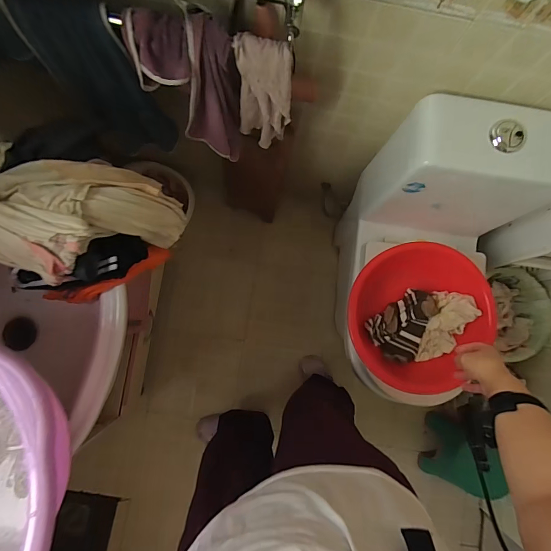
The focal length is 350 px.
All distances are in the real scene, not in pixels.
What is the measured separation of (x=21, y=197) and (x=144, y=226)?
15.9 cm

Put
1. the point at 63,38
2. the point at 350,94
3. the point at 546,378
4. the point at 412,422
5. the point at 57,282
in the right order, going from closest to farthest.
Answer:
the point at 57,282 < the point at 63,38 < the point at 350,94 < the point at 546,378 < the point at 412,422

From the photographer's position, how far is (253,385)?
1.254m

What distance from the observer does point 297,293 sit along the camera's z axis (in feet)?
4.097

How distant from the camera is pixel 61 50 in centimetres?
56.5

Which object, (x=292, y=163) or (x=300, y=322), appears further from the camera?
(x=300, y=322)

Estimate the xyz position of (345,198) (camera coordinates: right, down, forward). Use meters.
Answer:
(0.242, -0.265, 1.213)

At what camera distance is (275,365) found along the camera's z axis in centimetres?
125.3

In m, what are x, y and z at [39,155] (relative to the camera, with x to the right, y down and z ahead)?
(-0.362, -0.185, 0.542)

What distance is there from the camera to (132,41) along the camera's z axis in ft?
1.701

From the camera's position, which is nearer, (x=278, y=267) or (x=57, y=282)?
(x=57, y=282)

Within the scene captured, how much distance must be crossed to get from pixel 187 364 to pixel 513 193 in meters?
1.095

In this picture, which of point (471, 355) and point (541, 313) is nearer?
point (471, 355)

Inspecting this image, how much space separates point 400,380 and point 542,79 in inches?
27.62

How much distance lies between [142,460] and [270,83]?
3.919 ft

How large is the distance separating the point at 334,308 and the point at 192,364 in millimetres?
543

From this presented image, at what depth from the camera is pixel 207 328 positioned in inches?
50.02

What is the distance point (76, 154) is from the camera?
0.557 m

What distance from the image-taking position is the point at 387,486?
0.433m

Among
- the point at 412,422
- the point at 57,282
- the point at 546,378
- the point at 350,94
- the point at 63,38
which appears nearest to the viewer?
the point at 57,282

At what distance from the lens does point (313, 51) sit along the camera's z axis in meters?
0.655

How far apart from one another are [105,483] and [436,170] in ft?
4.359

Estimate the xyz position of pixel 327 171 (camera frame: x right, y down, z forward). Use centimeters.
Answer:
(16.6, -32.8, 112.1)
